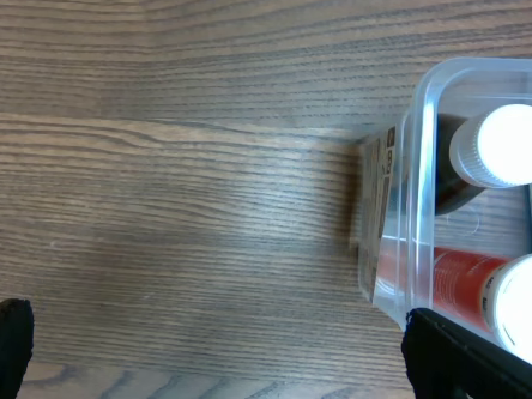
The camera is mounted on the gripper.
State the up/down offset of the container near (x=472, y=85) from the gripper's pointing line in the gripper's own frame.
up 3.7 cm
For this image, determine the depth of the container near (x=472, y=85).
16.6 cm
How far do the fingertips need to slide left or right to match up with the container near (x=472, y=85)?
right 11.1 cm
